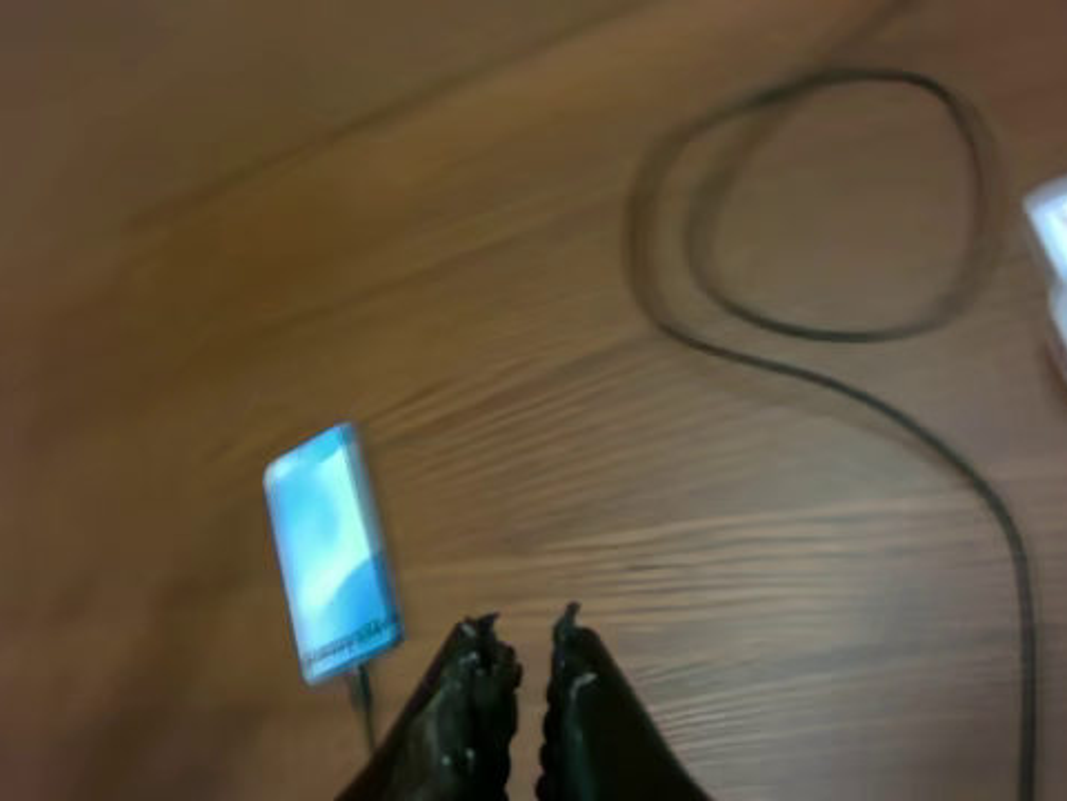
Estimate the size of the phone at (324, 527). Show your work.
True size ≈ 15.6 cm
Endpoints: (306, 444), (355, 665)
Size in pixels = √((355 - 306)² + (665 - 444)²) = 226 px
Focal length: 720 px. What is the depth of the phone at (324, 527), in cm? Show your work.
Depth = focal length × true size / size in pixels = 720 × 15.6 / 226 = 49.7 cm
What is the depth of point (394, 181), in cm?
56.8
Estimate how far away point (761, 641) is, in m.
0.362
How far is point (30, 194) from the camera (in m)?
0.655
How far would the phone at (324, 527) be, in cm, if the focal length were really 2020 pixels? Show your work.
Depth = focal length × true size / size in pixels = 2020 × 15.6 / 226 = 139.4 cm
